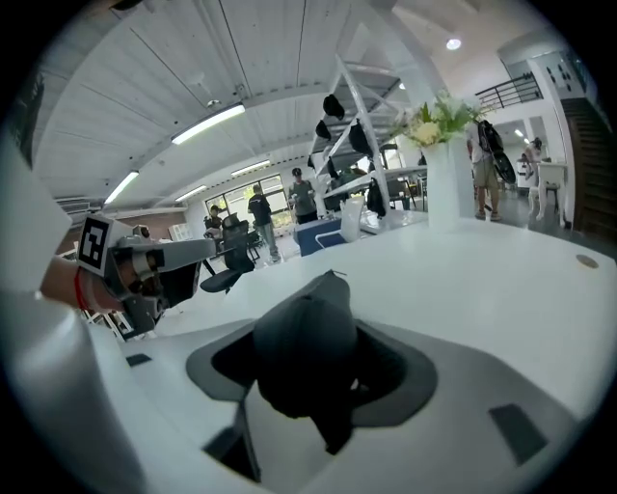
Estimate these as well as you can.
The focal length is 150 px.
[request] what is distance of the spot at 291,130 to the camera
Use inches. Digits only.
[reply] 117.8
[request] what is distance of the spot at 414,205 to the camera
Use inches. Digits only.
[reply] 130.7
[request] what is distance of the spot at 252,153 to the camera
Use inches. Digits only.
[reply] 130.1
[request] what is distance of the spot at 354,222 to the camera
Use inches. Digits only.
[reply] 44.9
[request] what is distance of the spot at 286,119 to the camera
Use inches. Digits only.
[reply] 97.3
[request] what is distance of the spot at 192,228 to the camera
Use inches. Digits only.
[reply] 171.6
